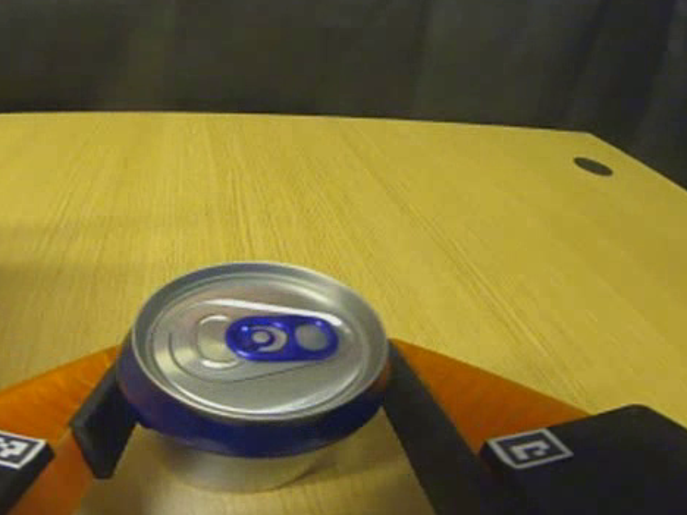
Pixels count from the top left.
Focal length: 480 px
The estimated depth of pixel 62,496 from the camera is 8 cm.
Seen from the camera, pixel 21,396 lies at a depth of 10 cm.
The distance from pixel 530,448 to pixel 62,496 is 10 cm.
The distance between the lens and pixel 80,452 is 9 cm.
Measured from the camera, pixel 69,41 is 43 cm away.
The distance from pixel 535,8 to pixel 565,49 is 12 cm.
